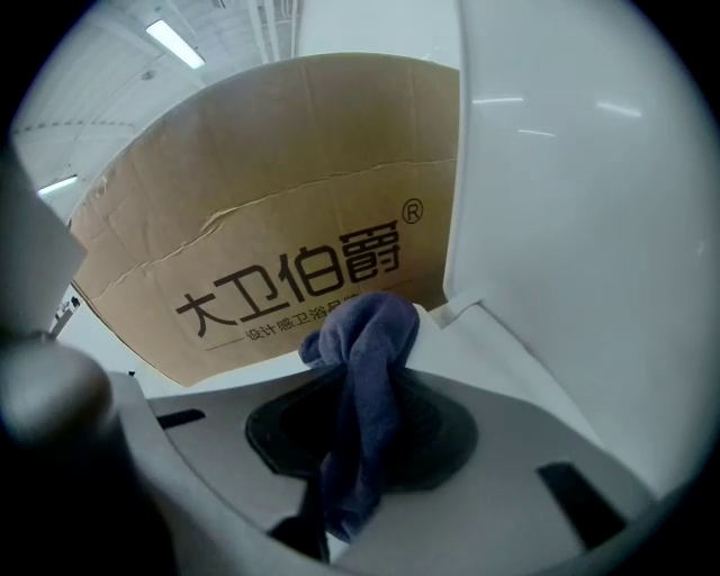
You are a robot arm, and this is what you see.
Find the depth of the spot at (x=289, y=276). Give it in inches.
The depth is 8.1 inches.
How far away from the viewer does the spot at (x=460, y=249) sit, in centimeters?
12.5 centimeters.
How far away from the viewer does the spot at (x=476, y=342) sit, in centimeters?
That's 10.8 centimeters.
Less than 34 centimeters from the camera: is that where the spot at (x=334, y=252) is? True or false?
True
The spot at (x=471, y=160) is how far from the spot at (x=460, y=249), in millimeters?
They're about 66 millimeters apart.
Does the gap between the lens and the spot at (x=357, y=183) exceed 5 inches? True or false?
True
